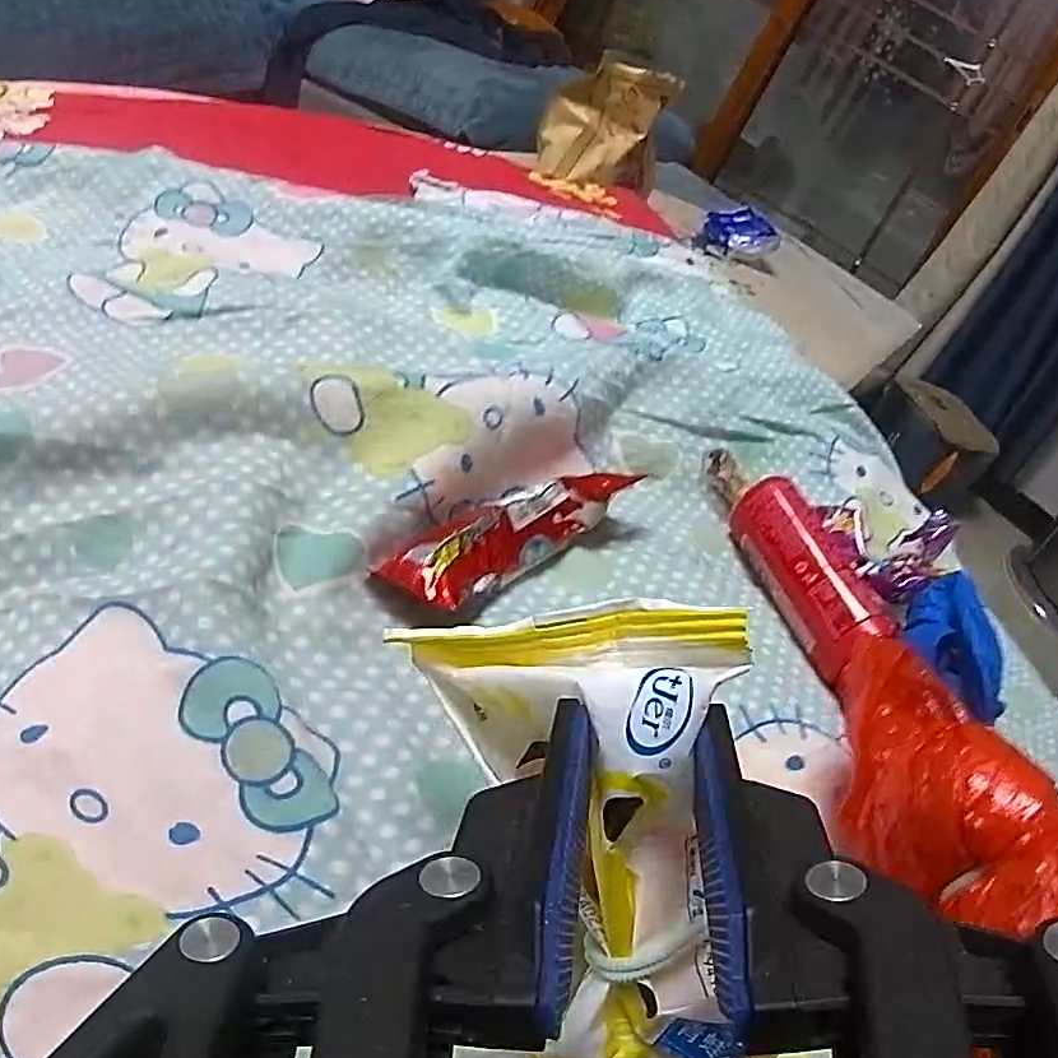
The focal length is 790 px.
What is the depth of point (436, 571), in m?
0.222
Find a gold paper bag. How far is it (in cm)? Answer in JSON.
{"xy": [602, 120], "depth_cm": 94.6}
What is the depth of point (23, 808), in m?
0.121
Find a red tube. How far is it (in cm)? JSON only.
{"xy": [806, 572], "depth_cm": 29.0}
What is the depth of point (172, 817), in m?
0.138
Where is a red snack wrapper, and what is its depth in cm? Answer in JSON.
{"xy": [509, 538], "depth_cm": 24.7}
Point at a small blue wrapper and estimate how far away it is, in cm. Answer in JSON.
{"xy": [737, 231], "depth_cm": 126.8}
